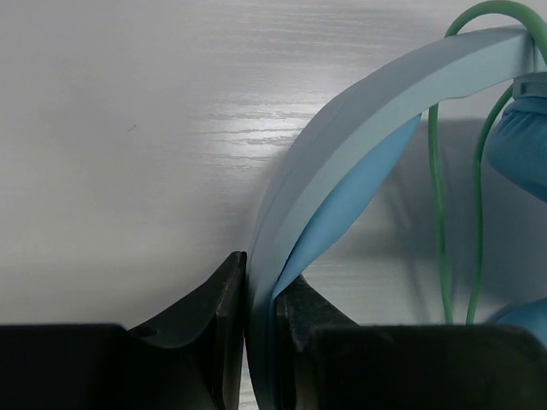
Can you measure point column 11, row 56 to the earcup seen at column 536, row 154? Answer: 7.8 inches
From where this photo was taken, how far away is point column 364, row 53? Answer: 7.2 inches
Does the gap between the lens and point column 297, row 44 exceed 3 inches? Answer: yes
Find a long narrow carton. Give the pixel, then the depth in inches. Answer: can't see any long narrow carton
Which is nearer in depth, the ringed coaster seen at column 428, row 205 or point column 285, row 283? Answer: ringed coaster not visible
